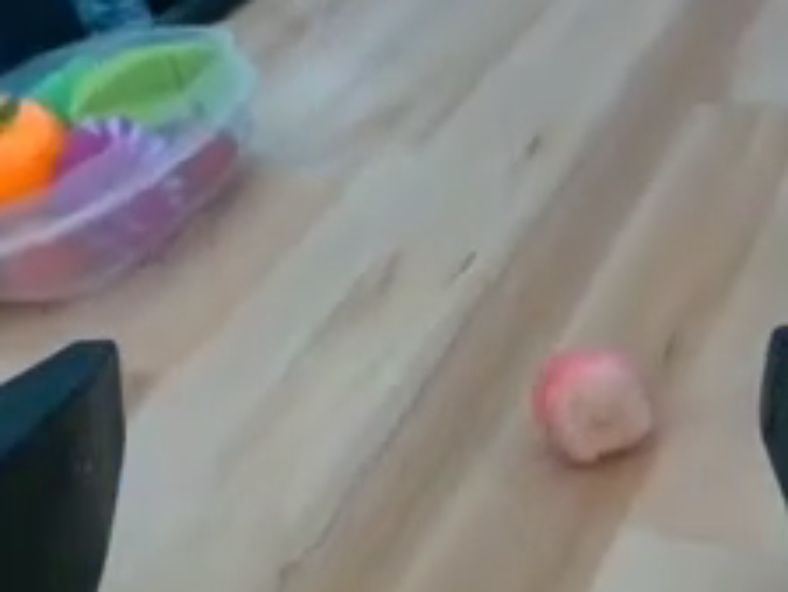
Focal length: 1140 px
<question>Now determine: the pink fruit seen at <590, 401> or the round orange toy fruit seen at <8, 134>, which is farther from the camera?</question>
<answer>The round orange toy fruit.</answer>
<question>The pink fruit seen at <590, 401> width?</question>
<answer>Approximately 2.8 cm.</answer>
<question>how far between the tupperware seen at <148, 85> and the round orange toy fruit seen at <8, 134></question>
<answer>Approximately 7.2 cm.</answer>
